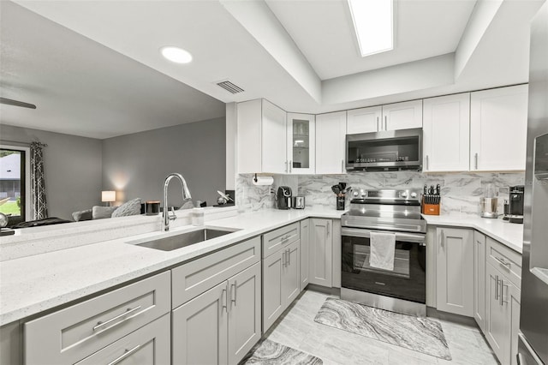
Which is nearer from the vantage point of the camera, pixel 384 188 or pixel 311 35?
pixel 311 35

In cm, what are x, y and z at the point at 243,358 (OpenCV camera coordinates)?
(-21, 124, 164)

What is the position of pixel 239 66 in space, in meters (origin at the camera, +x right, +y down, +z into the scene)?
(-0.27, -0.90, 1.80)

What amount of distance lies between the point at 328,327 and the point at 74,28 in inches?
109

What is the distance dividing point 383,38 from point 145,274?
2354mm

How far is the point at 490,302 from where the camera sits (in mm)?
1692

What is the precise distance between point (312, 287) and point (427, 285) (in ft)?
3.79

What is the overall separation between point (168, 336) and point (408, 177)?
2.87 meters

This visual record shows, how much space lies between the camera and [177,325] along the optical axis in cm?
108

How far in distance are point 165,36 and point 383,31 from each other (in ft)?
5.32

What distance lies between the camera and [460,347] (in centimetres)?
177

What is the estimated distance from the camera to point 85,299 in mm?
790

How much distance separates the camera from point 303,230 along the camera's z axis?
2.52 m

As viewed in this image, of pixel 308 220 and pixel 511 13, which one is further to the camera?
pixel 308 220

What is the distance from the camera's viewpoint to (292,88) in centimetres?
225

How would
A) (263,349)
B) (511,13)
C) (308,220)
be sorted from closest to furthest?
(511,13)
(263,349)
(308,220)

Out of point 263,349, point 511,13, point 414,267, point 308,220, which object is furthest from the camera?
point 308,220

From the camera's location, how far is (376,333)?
192 centimetres

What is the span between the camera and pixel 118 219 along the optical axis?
1.52m

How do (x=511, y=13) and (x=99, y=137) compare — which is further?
(x=99, y=137)

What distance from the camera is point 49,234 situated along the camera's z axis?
1171 mm

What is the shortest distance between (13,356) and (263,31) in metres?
1.86

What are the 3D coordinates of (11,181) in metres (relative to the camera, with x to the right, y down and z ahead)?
(-1.59, -0.01, 1.41)
